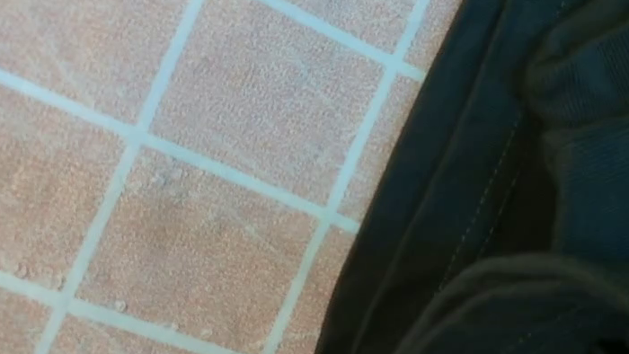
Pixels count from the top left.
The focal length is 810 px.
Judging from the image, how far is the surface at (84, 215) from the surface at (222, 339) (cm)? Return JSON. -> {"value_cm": 4.2}
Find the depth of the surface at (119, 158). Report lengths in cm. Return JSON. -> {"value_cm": 17.7}
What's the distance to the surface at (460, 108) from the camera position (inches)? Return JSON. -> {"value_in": 7.6}
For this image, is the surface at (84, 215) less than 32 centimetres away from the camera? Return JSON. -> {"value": true}
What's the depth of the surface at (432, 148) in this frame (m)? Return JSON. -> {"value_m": 0.193}
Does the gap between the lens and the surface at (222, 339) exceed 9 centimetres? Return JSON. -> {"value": true}
